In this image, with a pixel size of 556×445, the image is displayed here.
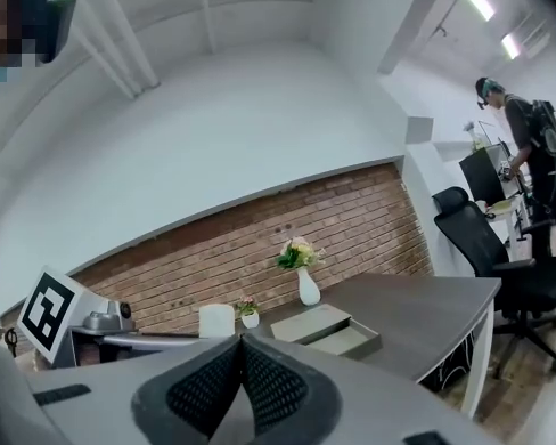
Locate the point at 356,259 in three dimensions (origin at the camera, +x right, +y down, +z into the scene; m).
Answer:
(0.520, 0.231, 1.102)

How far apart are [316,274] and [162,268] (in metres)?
0.976

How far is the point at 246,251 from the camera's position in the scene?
3.313 feet

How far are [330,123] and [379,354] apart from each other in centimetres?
133.8

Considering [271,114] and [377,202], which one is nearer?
[271,114]

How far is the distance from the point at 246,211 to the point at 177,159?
0.563 meters

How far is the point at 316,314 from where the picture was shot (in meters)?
0.572

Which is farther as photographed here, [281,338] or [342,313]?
[342,313]

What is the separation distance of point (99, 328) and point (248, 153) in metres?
1.082

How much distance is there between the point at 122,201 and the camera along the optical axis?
0.838 metres

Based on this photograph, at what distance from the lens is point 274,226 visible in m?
1.074

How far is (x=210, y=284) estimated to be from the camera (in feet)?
3.038

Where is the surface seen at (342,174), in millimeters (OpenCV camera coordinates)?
(468, -353, 1246)

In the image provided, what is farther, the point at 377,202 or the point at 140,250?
the point at 377,202

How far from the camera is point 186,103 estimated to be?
1.084 m

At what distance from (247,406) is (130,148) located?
153.6 cm

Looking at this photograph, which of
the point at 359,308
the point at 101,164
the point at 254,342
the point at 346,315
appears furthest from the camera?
the point at 101,164

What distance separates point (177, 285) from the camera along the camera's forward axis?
35.03 inches

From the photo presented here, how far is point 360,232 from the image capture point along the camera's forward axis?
115.5cm

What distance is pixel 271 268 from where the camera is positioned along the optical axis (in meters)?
1.007

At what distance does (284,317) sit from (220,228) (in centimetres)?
63.4

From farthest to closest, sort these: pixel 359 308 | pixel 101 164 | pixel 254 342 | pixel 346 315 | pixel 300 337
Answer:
1. pixel 101 164
2. pixel 359 308
3. pixel 346 315
4. pixel 300 337
5. pixel 254 342

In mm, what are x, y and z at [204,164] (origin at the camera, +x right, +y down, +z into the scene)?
(-432, -362, 973)
